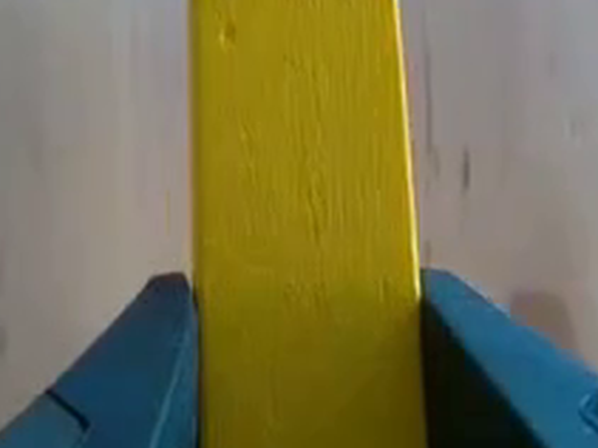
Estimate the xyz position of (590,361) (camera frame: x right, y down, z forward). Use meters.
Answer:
(0.044, 0.021, 0.147)

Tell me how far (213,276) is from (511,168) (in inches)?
2.79

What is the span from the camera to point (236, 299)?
0.095m

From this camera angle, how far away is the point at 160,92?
0.440 feet

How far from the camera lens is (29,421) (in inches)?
2.76

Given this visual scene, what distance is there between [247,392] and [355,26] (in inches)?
1.66

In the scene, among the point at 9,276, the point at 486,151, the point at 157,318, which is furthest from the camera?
the point at 486,151

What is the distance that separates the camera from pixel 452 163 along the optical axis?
0.484ft

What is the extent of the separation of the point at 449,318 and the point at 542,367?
0.012 m

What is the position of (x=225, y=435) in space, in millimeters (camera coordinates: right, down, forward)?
(-8, 21, 92)

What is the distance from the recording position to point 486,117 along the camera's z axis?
15.1cm

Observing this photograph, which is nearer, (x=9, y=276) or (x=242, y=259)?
(x=242, y=259)

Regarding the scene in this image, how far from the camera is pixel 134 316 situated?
0.093m

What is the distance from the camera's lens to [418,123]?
0.148 metres

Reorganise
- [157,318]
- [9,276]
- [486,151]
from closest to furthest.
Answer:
[157,318] → [9,276] → [486,151]

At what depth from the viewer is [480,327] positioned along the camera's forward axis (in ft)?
0.303

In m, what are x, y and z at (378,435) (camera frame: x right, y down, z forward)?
(0.008, 0.021, 0.094)

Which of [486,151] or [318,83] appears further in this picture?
[486,151]

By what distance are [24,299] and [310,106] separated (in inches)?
1.92

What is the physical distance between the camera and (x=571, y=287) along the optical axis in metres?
0.149

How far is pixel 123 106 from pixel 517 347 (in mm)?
69

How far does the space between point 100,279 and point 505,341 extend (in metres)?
0.059
